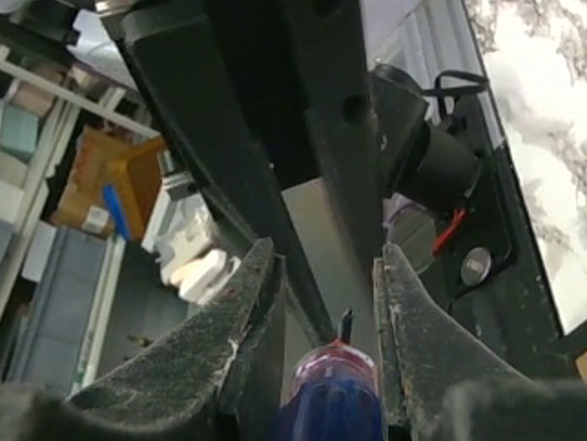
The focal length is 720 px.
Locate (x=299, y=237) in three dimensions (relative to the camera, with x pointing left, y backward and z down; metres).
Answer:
(-0.002, -0.215, 0.005)

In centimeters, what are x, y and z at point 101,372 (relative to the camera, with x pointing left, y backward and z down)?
(58.9, -233.4, 46.7)

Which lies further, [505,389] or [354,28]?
[354,28]

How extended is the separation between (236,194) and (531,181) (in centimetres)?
37.0

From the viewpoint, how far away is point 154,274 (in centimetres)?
263.8

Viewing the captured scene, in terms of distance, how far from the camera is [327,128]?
20.0 cm

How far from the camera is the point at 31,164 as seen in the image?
2666mm

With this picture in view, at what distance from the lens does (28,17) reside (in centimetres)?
51.0

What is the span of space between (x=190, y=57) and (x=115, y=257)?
238.9 cm

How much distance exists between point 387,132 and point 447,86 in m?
0.180

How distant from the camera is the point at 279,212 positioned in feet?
0.678

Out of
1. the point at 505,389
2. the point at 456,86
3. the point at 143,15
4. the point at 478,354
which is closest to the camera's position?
the point at 505,389

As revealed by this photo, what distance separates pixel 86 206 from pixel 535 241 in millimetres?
2186

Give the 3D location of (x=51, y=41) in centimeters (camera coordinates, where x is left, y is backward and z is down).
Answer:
(17.3, -52.5, -13.0)

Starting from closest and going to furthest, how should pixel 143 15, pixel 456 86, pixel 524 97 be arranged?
1. pixel 143 15
2. pixel 524 97
3. pixel 456 86

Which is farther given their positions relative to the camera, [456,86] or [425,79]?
[425,79]

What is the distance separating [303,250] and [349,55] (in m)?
0.058

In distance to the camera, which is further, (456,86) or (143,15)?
(456,86)

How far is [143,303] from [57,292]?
1.041 ft

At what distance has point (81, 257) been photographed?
2435 mm

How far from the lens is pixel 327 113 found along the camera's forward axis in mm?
199

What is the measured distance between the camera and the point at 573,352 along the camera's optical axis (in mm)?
418

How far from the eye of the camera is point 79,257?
2.431 m
